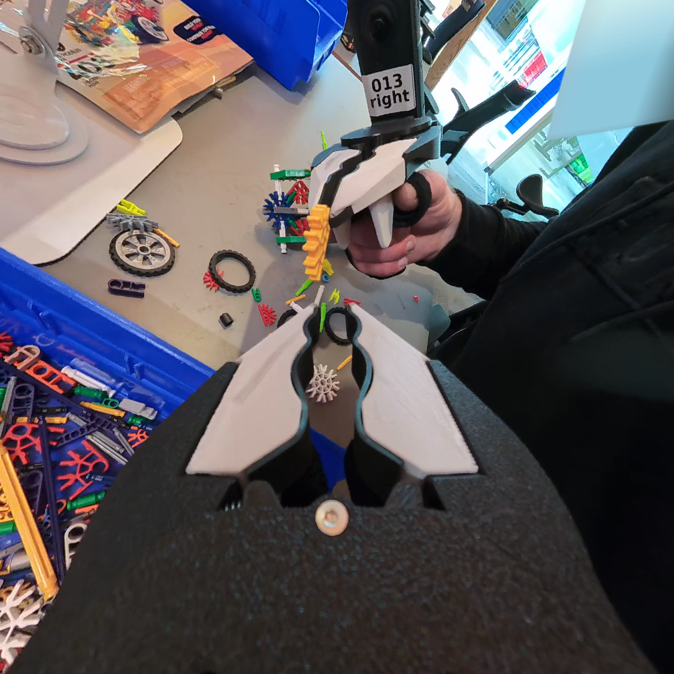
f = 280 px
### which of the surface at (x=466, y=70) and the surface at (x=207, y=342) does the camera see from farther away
The surface at (x=466, y=70)

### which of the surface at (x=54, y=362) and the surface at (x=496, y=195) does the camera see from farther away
The surface at (x=496, y=195)

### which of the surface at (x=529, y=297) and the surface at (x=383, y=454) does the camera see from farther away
The surface at (x=529, y=297)

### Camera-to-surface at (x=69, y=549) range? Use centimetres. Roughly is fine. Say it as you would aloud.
Fifteen centimetres

